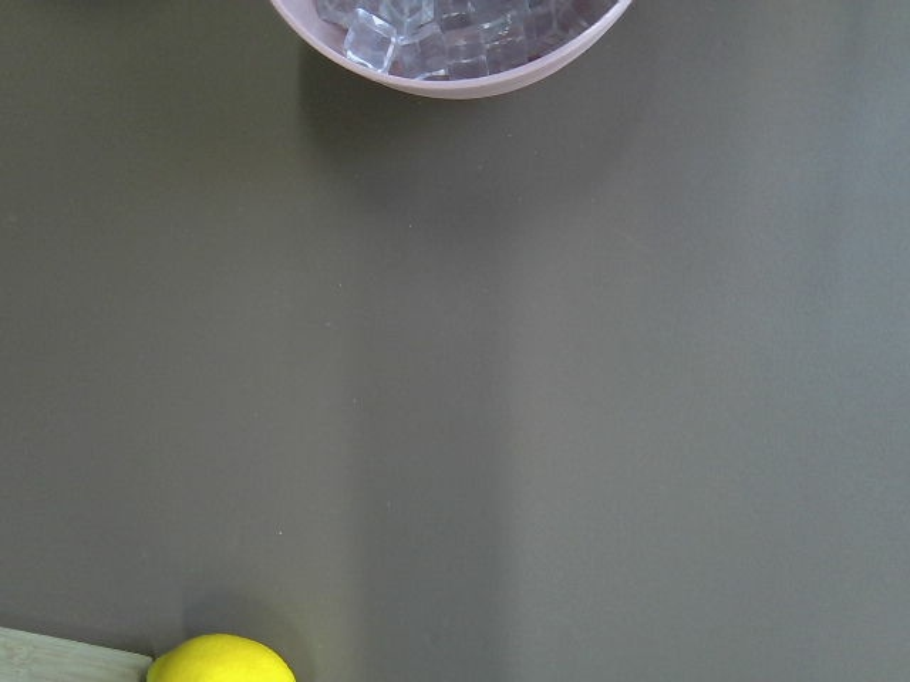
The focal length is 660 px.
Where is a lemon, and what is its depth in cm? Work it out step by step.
Location: (209, 657)
Endpoints: (159, 657), (279, 657)
Apparent span = 279 - 159 = 120 px
True span: about 6.9 cm
Depth = focal length * true span / apparent span = 660 * 6.9 / 120 = 38.0 cm
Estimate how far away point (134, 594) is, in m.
0.421
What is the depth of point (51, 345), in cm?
42.3
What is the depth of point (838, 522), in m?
0.352
